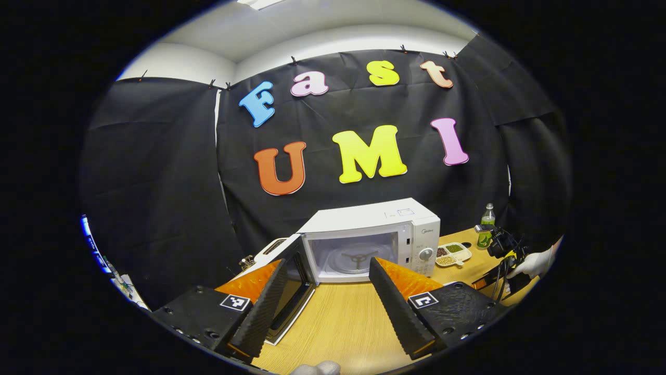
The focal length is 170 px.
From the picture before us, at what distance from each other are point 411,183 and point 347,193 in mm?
329

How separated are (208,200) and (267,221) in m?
0.385

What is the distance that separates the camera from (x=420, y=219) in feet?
1.232

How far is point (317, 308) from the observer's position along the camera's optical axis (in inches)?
14.22

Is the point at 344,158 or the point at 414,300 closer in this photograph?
the point at 414,300

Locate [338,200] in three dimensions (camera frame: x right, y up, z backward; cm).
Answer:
(3.7, -5.8, -82.4)

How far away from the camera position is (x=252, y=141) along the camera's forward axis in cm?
83.7

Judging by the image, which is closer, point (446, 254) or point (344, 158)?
point (446, 254)

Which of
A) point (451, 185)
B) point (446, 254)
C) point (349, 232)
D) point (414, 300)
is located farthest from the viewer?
point (451, 185)

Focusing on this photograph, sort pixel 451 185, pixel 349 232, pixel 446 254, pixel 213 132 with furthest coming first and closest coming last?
pixel 213 132
pixel 451 185
pixel 446 254
pixel 349 232

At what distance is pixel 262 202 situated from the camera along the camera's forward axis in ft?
2.773

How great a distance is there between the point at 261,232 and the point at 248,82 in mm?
1125

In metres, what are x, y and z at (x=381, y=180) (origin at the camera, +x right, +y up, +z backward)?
(0.244, 0.056, -0.789)

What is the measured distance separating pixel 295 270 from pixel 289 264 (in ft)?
0.161

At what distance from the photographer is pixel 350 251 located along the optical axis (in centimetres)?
61.2

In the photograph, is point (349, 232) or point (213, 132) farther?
point (213, 132)

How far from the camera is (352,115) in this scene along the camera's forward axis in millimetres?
778

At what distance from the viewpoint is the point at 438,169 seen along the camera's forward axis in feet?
2.323

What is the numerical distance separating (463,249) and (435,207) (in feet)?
1.082

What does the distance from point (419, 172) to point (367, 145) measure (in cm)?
30.4

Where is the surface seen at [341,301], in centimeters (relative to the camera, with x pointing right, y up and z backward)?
(2.8, -36.8, -38.6)

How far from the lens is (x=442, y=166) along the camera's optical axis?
70.1 centimetres

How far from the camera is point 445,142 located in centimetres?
68.3
